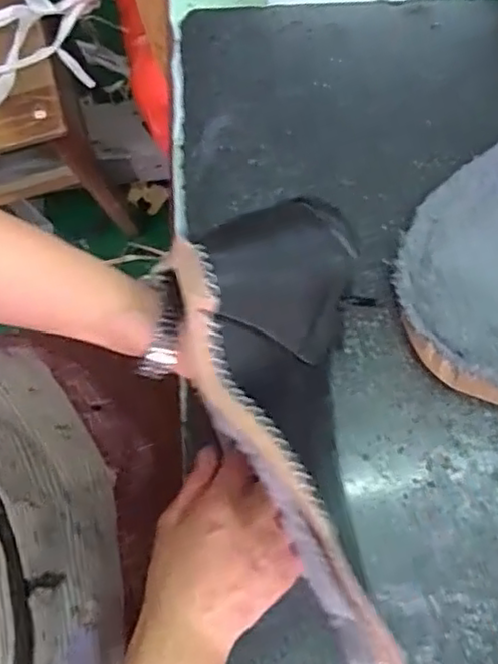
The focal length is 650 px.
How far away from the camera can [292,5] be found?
0.515 m

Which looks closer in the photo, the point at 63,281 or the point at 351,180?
the point at 63,281

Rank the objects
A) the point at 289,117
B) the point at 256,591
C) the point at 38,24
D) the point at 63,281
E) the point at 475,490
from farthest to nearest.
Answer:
the point at 38,24
the point at 289,117
the point at 475,490
the point at 256,591
the point at 63,281

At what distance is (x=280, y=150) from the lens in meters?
0.489

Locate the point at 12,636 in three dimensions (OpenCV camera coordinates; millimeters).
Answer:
(-117, 151, 367)

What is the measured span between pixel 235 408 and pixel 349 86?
11.98 inches

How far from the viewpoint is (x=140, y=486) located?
1.994 ft

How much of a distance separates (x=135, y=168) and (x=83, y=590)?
30.53 inches

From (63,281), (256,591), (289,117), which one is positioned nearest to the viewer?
(63,281)

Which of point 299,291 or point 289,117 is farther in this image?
point 289,117

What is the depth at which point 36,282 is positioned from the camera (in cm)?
33.3

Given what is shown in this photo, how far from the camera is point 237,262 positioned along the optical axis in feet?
1.126

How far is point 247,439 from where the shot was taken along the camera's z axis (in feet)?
1.014

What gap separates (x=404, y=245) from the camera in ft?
1.475

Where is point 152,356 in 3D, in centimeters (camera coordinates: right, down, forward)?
(-5.0, 1.1, 36.5)

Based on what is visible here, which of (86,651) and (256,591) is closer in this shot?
(256,591)

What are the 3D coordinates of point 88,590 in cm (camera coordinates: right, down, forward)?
(-10.2, 16.5, 46.7)

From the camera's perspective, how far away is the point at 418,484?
443mm

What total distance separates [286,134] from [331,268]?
0.169 metres

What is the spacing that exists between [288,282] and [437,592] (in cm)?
22.9

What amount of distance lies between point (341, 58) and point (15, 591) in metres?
0.417

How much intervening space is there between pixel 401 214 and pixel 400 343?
9.5cm

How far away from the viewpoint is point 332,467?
45.8cm
